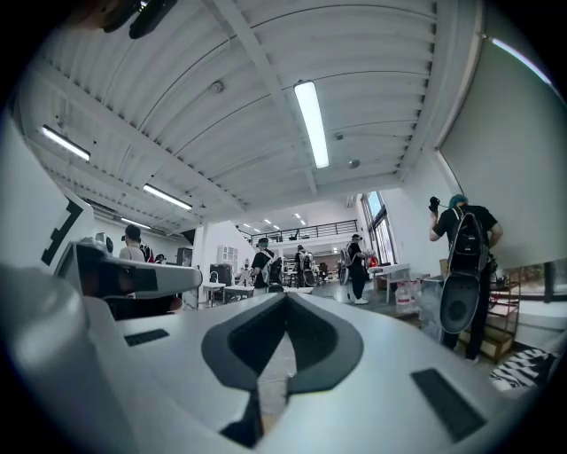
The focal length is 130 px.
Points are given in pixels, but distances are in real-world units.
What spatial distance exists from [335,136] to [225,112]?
1.452 m

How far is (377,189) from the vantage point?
8.103ft

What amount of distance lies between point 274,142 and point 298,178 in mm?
952

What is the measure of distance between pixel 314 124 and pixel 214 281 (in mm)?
3956

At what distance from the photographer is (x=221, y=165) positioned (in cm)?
200.7

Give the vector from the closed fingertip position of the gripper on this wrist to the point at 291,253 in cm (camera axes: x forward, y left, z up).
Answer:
(599.5, -21.0, -115.3)

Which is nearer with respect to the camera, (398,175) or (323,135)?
(323,135)

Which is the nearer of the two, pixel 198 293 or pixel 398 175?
pixel 398 175

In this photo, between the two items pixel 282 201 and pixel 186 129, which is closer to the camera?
pixel 186 129

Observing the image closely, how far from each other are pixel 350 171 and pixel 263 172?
165.0 centimetres

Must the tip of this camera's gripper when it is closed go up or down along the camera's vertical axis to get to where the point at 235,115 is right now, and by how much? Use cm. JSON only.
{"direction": "up", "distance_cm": 137.3}

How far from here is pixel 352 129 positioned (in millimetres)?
1469

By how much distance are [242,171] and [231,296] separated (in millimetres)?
2966

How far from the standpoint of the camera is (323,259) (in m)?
5.714

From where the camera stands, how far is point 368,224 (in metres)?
5.191

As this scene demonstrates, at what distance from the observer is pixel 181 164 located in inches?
69.48

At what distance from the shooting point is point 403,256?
2606mm

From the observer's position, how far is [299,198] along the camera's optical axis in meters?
2.942

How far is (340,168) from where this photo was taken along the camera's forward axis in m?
2.252

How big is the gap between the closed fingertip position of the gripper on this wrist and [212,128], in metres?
2.051

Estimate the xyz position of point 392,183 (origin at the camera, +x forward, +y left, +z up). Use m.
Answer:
(2.303, -2.209, 0.906)

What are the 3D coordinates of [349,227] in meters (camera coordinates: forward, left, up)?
(5.454, -2.671, -0.013)

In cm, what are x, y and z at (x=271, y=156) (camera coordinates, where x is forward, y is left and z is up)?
(194.9, 25.2, 111.2)

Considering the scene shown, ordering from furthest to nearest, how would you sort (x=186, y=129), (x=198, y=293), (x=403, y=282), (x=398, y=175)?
1. (x=198, y=293)
2. (x=398, y=175)
3. (x=403, y=282)
4. (x=186, y=129)

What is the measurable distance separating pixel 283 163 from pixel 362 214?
4.626m

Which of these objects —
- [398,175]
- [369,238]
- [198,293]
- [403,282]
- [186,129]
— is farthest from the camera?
[369,238]

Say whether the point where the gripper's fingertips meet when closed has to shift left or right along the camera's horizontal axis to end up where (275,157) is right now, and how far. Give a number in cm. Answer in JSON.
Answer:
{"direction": "left", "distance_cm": 17.7}
